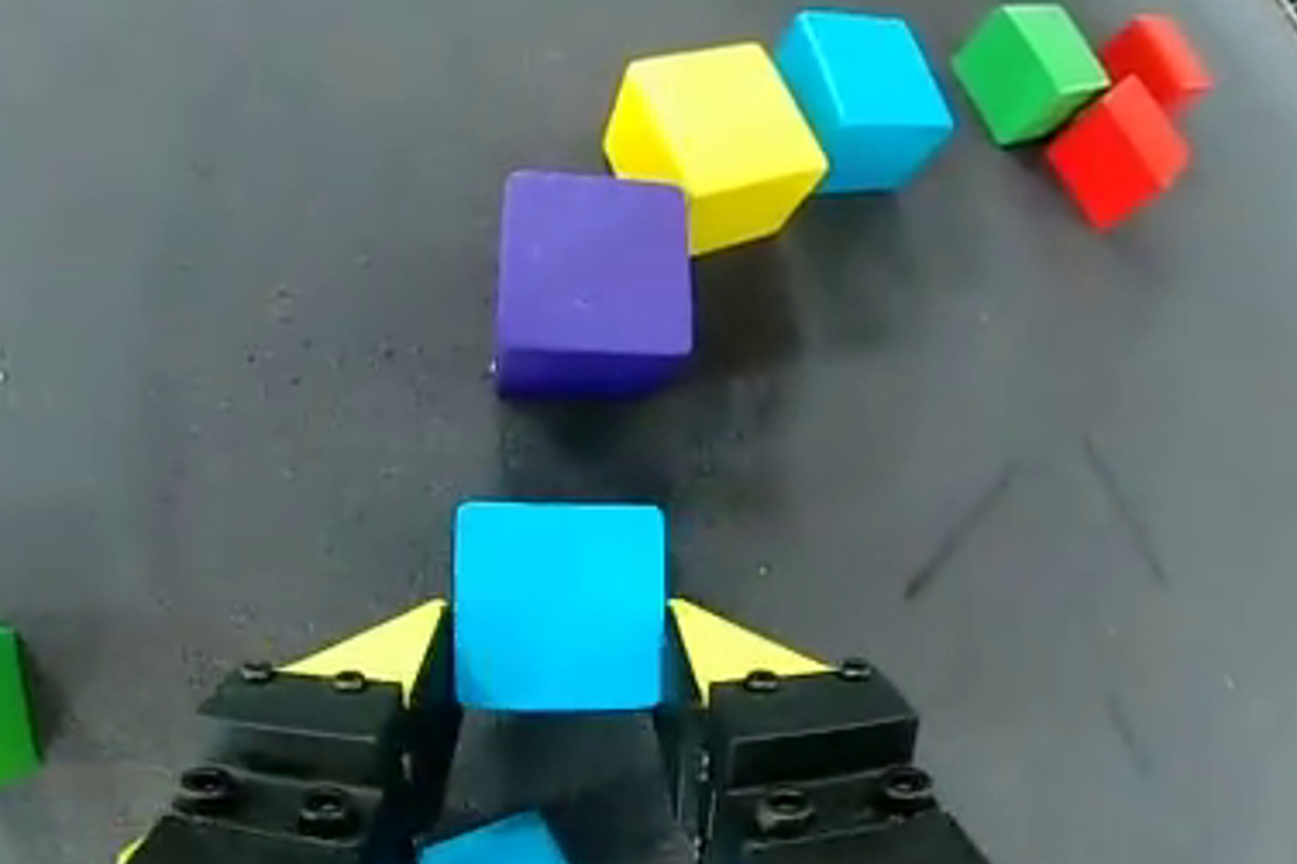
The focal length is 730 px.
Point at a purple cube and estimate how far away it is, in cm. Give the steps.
Pixel: (590, 277)
Edge pixels: (497, 283), (693, 283)
Apparent span = 693 - 497 = 196 px
True span ≈ 3.0 cm
Distance = focal length * true span / apparent span = 730 * 3.0 / 196 = 11.2 cm
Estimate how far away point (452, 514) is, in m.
0.127
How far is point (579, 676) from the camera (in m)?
0.093
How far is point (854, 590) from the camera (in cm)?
13.3
